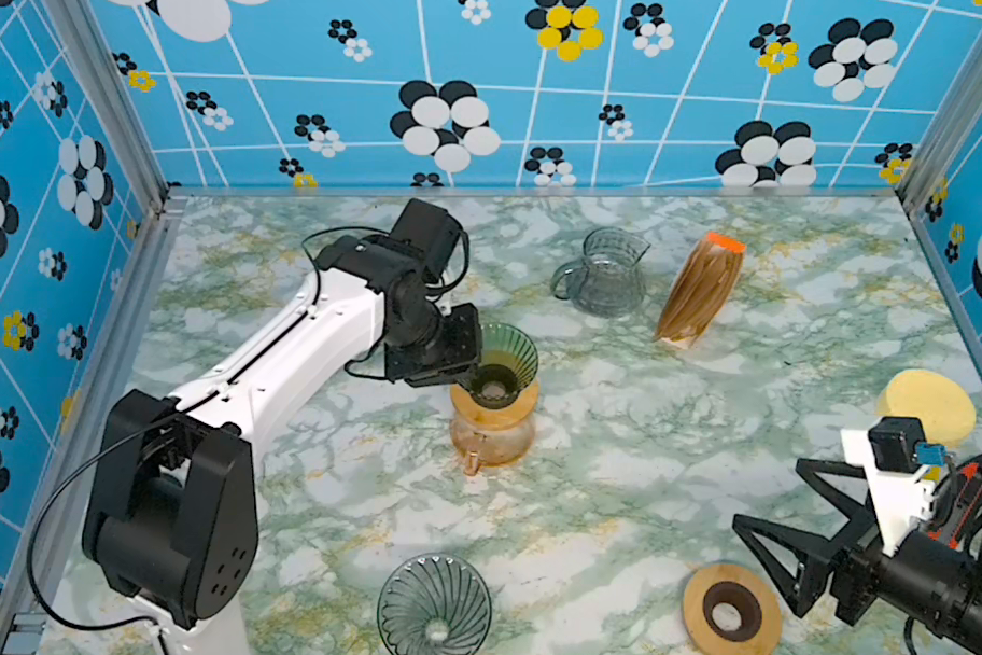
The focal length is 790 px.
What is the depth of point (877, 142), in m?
1.194
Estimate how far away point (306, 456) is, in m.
0.958
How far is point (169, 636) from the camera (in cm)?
53.5
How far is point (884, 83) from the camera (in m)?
1.120
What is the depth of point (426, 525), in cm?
90.5
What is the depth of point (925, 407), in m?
0.958
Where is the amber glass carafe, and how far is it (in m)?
(477, 447), 0.958 m
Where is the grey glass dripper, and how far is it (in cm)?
(433, 612), 82.1 cm
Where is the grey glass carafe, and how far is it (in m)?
(607, 279), 1.035 m
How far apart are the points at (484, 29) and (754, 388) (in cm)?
58.3
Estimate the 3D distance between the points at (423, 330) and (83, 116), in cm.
64.2
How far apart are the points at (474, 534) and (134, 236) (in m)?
0.718
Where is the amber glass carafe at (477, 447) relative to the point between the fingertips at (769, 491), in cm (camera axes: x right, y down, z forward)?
-24.3, 3.5, 30.5
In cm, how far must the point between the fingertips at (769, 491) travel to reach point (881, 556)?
10.3
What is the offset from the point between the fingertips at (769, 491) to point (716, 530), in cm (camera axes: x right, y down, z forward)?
2.8, 11.4, 24.3
